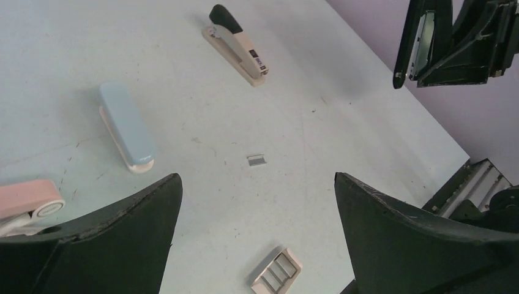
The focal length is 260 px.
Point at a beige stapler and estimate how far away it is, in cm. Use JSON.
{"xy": [237, 46], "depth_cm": 45.1}
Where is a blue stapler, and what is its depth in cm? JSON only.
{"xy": [126, 133], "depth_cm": 28.7}
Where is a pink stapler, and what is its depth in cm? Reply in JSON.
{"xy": [24, 199], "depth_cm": 22.3}
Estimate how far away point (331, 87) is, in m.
0.562
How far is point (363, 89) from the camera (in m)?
0.609
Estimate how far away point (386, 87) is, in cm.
65.7
